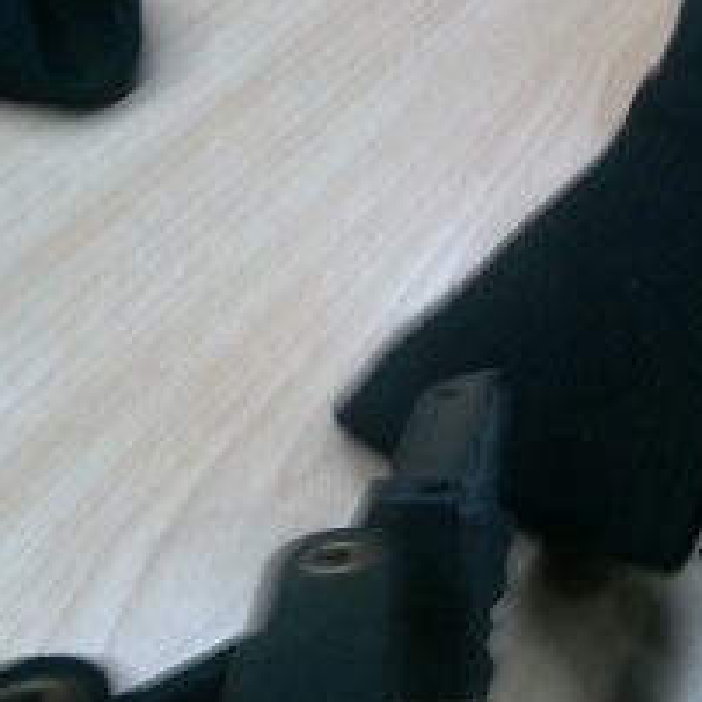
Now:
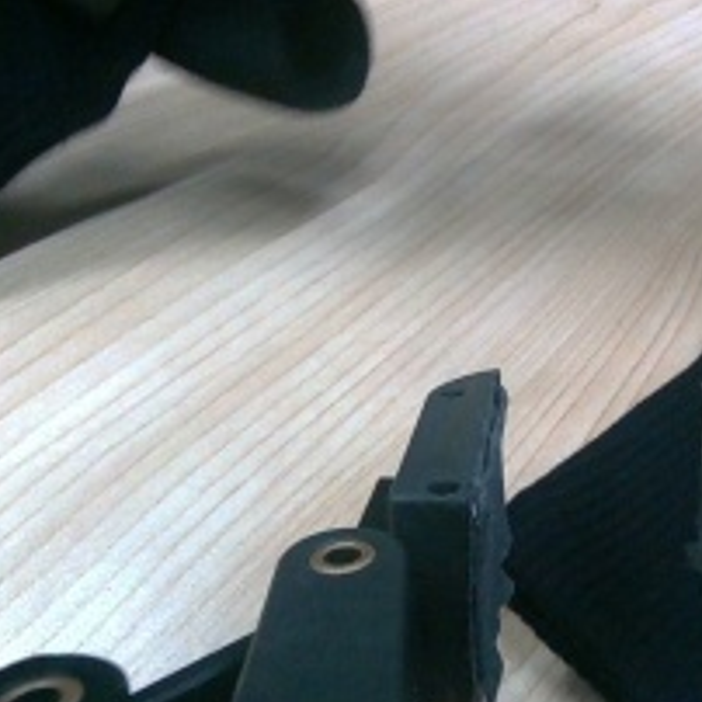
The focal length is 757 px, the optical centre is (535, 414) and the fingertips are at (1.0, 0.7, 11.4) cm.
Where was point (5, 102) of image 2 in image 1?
out of view
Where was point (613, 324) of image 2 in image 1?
[471, 141]
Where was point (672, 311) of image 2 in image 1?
[546, 116]
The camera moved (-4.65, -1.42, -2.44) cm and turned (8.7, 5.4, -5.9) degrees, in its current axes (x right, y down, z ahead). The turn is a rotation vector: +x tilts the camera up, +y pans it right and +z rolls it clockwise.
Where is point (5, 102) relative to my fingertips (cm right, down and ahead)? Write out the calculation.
Same point in image 1: out of view, so can't triangulate
Depth by eye: about 17.4 cm
Right of the camera: about -12.3 cm
Down from the camera: about -7.3 cm
Offset = (right, down, depth) - fingertips = (-12.3, -7.3, 17.4) - (1.0, 0.7, 11.4) = (-13.3, -8.0, 6.0) cm
Between the fingers? no
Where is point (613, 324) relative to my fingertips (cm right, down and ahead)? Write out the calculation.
Same point in image 1: (471, 141)
Lens distortion: small
Without the rotation = (471, 141) rotated by (-8.7, -5.4, 5.9) degrees = (424, 254)
Disparity in x = 424 - 613 = -189 px
Pixels from centre = 424 - 535 = -111 px
Depth = (focal length * move right - pixels from centre * move ahead) / disparity = (757 * (-4.65) - (-111) * (-2.44)) / (-189) = (-3520.05 - 270.84) / (-189) = -3790.89 / (-189) = 20.1 cm
Right of the camera = (x - centre x) * depth / focal length = (613 - 535) * 20.1 / 757 = 2.1 cm
Down from the camera = (y - centre y) * depth / focal length = (324 - 414) * 20.1 / 757 = -2.4 cm
Offset = (right, down, depth) - fingertips = (2.1, -2.4, 20.1) - (1.0, 0.7, 11.4) = (1.1, -3.1, 8.7) cm
Between the fingers? no
